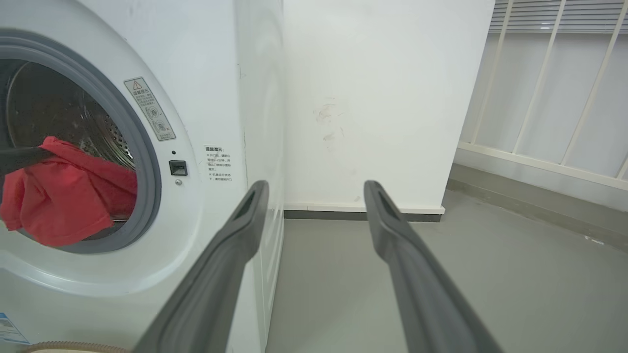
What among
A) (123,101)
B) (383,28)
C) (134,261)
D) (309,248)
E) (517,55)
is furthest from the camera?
(517,55)

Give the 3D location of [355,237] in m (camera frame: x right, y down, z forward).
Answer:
(0.170, 0.256, 0.975)

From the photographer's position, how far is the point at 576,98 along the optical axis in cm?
110.2

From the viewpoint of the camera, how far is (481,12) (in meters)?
0.750

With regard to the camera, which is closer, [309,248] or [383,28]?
[383,28]

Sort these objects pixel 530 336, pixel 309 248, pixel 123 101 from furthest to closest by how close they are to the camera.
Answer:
1. pixel 309 248
2. pixel 530 336
3. pixel 123 101

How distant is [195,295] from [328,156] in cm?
91.8

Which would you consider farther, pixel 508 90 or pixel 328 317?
pixel 508 90

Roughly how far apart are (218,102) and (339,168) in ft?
2.439

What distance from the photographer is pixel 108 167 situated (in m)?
0.379

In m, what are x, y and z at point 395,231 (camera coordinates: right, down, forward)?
(0.029, 0.020, 0.084)

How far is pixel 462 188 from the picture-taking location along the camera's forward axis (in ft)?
4.369

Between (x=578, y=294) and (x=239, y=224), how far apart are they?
1.147 m

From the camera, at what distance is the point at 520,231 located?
1.031 m

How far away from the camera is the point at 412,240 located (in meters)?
0.079

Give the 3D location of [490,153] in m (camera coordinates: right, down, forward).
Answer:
(1.010, -0.118, 1.359)

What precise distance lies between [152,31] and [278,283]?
2.342 ft

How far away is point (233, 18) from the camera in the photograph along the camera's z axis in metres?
0.250

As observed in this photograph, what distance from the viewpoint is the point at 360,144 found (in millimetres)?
947

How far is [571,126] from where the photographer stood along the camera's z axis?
1.142 meters

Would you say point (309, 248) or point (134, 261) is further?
point (309, 248)

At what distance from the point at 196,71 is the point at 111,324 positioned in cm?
52.3

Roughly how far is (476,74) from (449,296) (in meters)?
1.007
